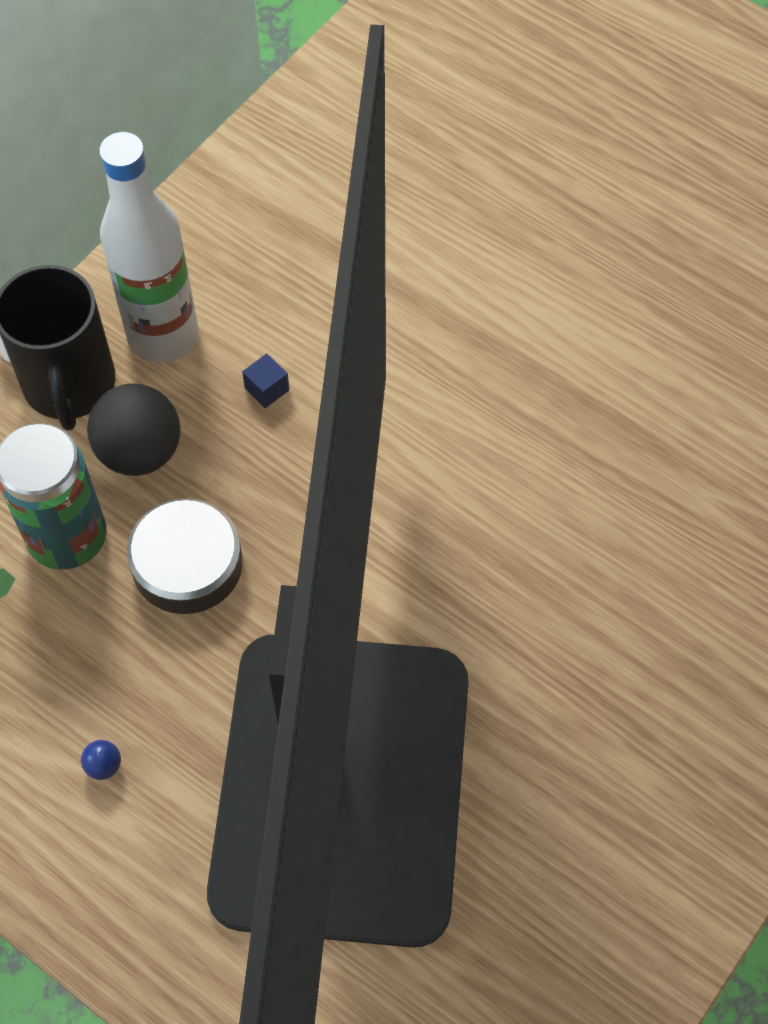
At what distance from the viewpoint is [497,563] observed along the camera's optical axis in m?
1.24

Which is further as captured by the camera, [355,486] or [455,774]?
[455,774]

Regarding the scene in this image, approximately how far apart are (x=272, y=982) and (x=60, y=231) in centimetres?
142.6

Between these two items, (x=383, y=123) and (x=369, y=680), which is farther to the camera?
(x=369, y=680)

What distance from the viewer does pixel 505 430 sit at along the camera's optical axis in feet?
4.24

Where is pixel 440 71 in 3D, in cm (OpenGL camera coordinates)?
(5.1, 40.1, -146.6)

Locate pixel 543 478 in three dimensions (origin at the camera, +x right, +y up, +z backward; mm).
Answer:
(126, 26, -1272)

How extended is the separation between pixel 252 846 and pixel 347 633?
0.21m

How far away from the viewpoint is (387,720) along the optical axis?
1169 millimetres

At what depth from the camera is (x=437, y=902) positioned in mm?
1108

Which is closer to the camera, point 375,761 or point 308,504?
point 308,504

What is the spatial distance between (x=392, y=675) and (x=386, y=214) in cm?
43.1

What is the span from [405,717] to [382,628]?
0.08 meters

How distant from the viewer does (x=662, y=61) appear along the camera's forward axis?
147.0cm

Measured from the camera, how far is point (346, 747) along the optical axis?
3.805 feet

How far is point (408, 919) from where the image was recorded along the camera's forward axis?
1.10 m

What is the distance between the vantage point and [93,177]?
6.418 feet
